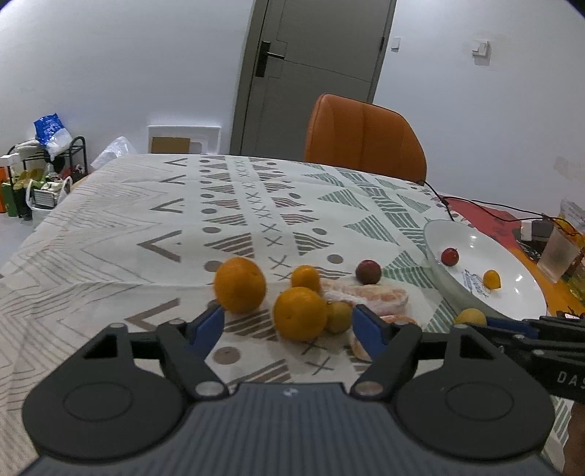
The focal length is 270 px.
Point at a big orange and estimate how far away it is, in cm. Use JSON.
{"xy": [238, 283], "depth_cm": 18.4}
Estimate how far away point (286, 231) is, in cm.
29.5
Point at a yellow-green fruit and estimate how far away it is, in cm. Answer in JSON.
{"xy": [338, 311], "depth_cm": 19.4}
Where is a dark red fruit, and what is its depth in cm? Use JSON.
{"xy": [368, 271], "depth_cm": 25.0}
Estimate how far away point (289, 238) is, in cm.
28.7
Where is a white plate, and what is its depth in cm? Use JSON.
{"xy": [519, 300], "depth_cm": 26.3}
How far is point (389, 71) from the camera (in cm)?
138.8
